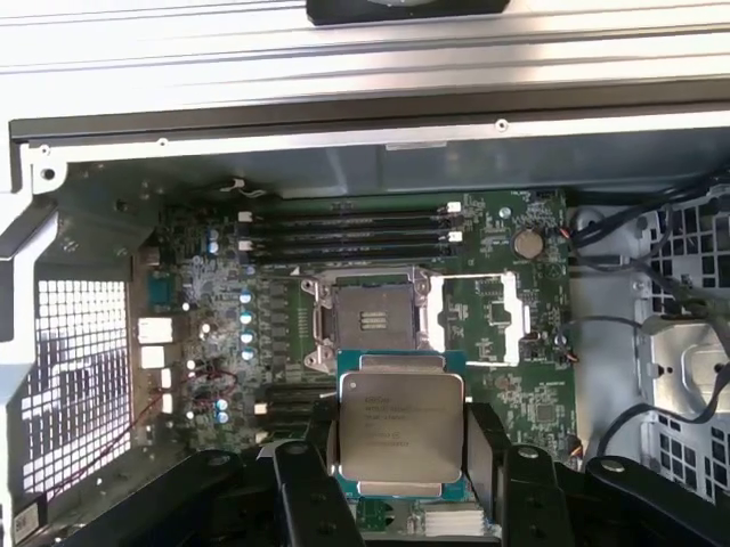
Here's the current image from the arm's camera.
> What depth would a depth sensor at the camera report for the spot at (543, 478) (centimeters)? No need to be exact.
10
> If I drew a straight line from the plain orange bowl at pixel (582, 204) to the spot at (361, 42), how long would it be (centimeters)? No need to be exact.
Plain orange bowl not found
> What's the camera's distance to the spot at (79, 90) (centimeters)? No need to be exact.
36
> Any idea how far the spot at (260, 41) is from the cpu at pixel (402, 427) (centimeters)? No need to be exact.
33
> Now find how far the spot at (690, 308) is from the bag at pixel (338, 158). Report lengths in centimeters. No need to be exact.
Not visible
